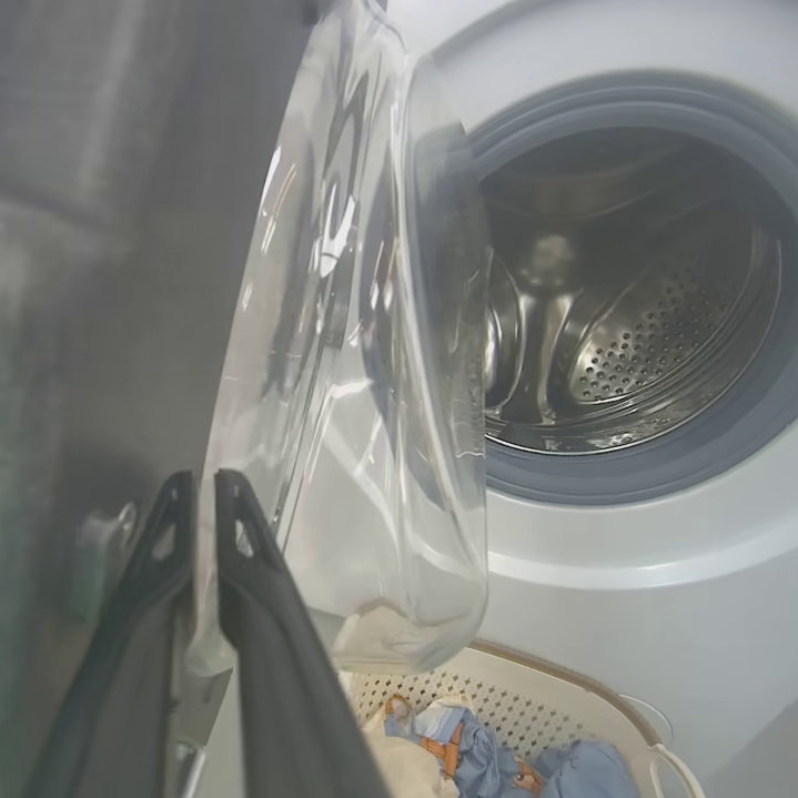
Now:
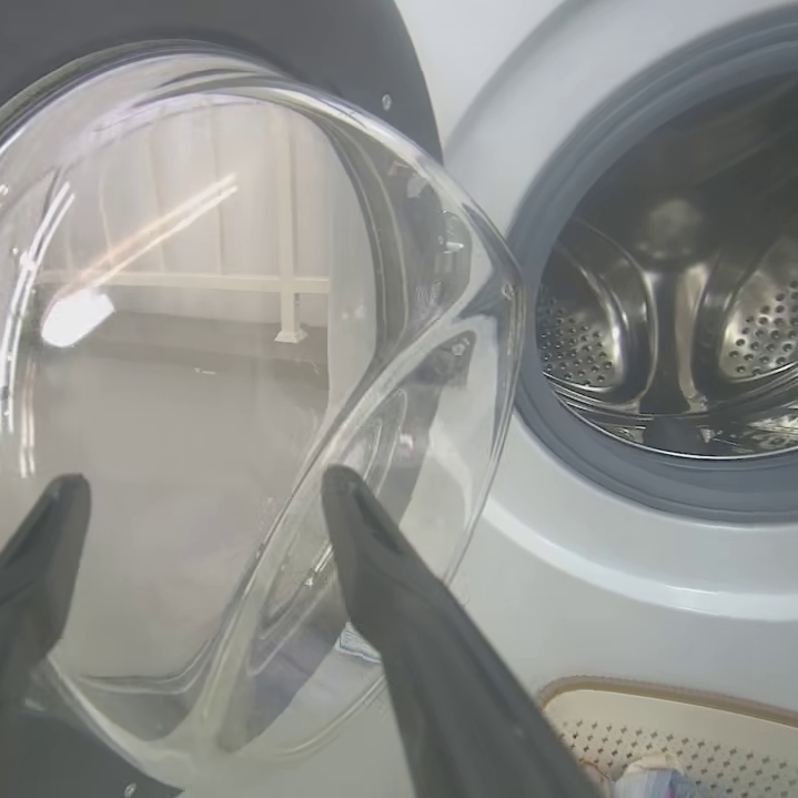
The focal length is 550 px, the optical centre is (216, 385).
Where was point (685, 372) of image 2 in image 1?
[542, 388]
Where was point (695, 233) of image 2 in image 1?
[568, 268]
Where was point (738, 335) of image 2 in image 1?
[588, 363]
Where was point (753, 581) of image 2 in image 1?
[548, 552]
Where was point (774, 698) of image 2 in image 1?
[553, 656]
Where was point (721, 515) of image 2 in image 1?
[530, 492]
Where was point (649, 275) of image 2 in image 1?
[524, 299]
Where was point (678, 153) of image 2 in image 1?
[565, 195]
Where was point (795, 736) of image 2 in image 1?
[566, 690]
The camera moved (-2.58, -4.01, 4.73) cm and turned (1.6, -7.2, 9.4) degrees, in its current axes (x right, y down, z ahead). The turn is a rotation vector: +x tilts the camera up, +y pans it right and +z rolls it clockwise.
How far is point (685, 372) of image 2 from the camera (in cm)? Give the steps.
Same point in image 1: (542, 388)
Lens distortion: too large to triangulate
Estimated depth ~ 62.0 cm
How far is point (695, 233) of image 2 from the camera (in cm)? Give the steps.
Same point in image 1: (568, 268)
Lens distortion: too large to triangulate
Estimated depth ~ 56.9 cm
